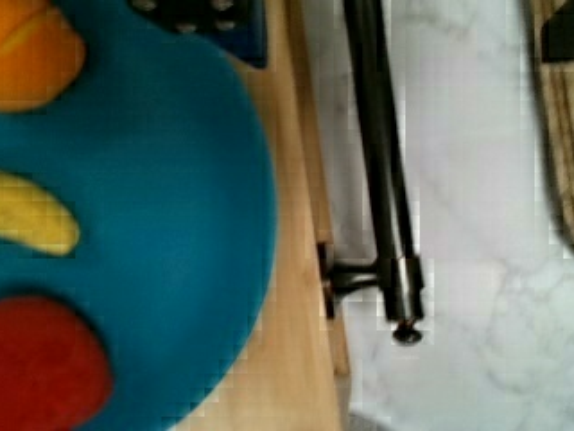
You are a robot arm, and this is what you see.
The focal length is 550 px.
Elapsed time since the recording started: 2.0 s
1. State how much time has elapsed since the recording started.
2.0 s have elapsed since the recording started.
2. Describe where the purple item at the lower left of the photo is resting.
The item at the lower left is red, not purple, and it is resting on a round blue surface.
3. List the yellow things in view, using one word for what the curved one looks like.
Banana
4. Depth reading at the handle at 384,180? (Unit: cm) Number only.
30.0
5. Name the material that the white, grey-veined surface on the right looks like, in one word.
Marble
